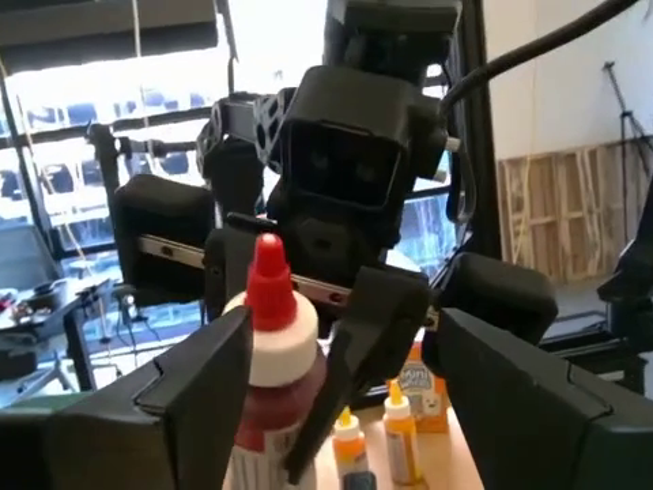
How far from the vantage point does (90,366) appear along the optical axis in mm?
2111

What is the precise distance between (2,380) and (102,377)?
1.40m

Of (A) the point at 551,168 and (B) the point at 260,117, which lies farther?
(A) the point at 551,168

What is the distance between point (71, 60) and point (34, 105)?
15.93 inches

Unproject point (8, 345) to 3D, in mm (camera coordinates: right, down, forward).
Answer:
(-1948, 612, 2566)

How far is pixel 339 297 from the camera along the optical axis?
192 millimetres

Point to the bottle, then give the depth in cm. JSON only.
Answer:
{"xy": [271, 346], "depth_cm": 11.4}

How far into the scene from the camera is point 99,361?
227.2 cm

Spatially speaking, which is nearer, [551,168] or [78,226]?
[78,226]

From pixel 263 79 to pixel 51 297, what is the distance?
2041mm

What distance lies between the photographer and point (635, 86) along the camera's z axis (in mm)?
3069

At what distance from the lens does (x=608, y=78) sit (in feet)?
10.86

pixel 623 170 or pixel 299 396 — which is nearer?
pixel 299 396

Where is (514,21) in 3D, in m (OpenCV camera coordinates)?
(1.261, -1.505, 3.022)

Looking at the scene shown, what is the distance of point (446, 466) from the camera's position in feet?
1.71

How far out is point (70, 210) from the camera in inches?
120.69

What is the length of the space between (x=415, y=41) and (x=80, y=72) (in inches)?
135.81

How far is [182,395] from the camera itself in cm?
6.3
